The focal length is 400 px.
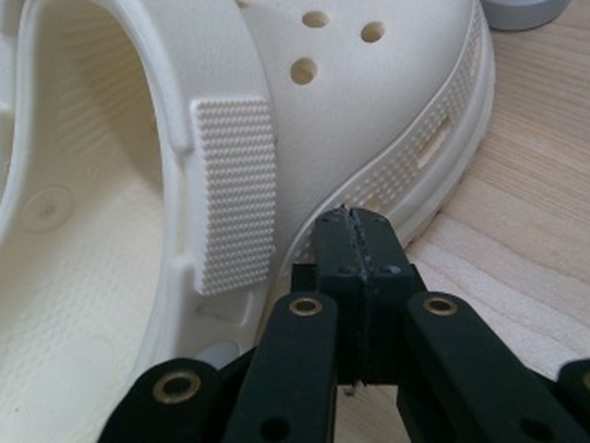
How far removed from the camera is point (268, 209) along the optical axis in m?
0.082

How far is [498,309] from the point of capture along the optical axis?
127mm

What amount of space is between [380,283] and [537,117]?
119 mm

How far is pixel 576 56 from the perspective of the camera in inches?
6.13

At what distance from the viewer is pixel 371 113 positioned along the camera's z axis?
0.104 metres

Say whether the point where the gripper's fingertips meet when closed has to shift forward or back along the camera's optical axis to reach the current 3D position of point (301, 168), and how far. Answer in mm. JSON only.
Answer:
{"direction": "back", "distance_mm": 20}

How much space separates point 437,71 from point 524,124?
66mm

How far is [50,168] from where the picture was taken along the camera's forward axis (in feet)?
0.409

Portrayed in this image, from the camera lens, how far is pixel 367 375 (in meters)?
0.080

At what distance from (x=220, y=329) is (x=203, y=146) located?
0.035m

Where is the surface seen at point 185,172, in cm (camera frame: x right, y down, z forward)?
(-2.0, -0.9, 7.5)

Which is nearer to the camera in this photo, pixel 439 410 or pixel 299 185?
pixel 439 410

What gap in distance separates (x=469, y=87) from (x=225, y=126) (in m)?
0.077

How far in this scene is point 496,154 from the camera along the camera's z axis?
0.486 feet

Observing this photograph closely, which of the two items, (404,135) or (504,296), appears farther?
(504,296)

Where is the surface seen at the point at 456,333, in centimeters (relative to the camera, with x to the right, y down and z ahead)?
(2.6, 1.8, 6.4)

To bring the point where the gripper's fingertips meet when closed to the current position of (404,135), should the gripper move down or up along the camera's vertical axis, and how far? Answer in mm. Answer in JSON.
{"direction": "up", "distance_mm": 27}

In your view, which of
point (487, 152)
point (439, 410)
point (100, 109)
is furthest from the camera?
point (487, 152)

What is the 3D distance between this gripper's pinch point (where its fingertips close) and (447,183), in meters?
0.046

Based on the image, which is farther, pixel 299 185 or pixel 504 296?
pixel 504 296

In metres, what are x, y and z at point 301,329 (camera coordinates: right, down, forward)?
(0.001, 0.018, 0.066)

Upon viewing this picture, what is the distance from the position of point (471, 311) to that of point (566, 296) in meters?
0.077

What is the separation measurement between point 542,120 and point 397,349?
0.121m

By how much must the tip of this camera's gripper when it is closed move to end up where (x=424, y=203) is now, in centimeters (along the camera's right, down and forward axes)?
(2.6, -1.2, 1.4)

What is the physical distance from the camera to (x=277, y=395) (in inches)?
2.10

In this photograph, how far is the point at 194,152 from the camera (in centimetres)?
7.2

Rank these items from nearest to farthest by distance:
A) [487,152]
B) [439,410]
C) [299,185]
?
1. [439,410]
2. [299,185]
3. [487,152]
